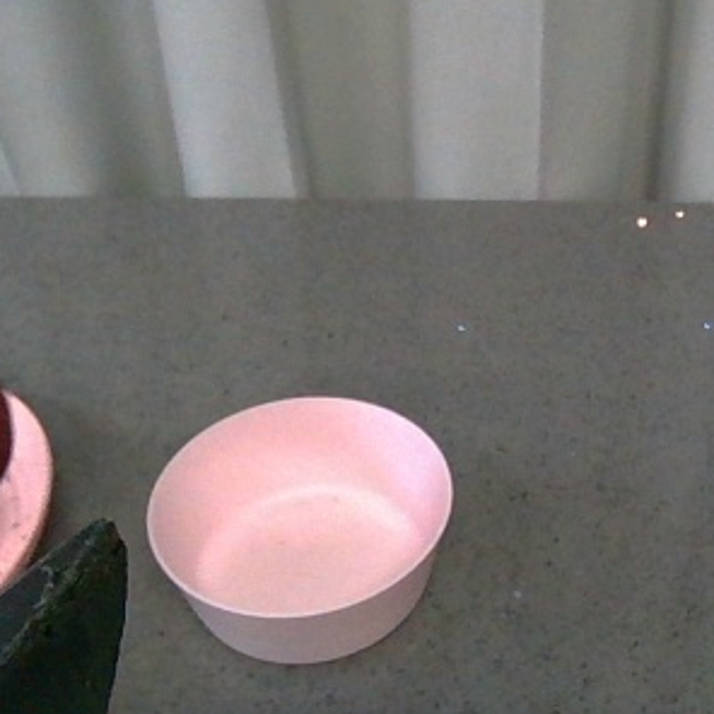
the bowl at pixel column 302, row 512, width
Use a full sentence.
A grasp on the bowl at pixel column 302, row 512 requires a jaw opening of about 0.118 meters.

